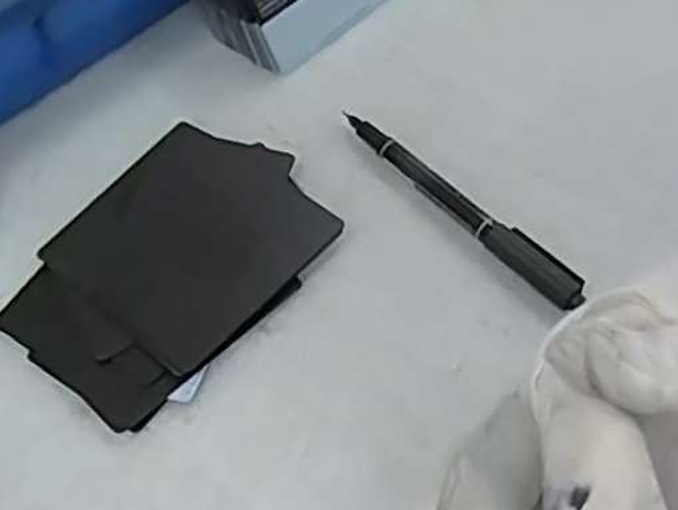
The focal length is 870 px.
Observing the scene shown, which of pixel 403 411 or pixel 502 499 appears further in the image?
pixel 403 411

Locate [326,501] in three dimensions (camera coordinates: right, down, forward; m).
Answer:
(-0.003, 0.081, 0.292)

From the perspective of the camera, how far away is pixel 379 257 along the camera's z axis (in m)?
0.347

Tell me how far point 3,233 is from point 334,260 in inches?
5.11

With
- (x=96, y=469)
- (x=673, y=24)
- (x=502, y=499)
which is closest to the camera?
(x=502, y=499)

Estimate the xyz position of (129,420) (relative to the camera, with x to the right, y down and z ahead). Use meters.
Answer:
(-0.071, 0.056, 0.308)

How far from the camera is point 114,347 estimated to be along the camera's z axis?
0.320 meters

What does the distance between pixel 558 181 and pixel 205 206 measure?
15.3cm

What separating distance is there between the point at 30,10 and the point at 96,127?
0.059m

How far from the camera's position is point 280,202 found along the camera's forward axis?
35.5 cm

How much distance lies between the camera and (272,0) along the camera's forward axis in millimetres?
389

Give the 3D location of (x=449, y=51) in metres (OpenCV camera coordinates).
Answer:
(0.054, -0.099, 0.417)

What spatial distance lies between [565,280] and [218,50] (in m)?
0.200

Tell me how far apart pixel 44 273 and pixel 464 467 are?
0.196 meters

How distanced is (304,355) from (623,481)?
6.25 inches

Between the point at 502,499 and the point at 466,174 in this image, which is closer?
the point at 502,499

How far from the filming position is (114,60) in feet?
1.365

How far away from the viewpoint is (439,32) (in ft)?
1.391

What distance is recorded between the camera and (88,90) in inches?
15.93

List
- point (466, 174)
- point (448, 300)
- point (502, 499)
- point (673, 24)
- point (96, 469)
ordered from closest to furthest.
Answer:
point (502, 499) < point (96, 469) < point (448, 300) < point (466, 174) < point (673, 24)

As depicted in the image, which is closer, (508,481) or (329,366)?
(508,481)

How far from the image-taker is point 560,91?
402mm

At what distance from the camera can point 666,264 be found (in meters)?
0.353
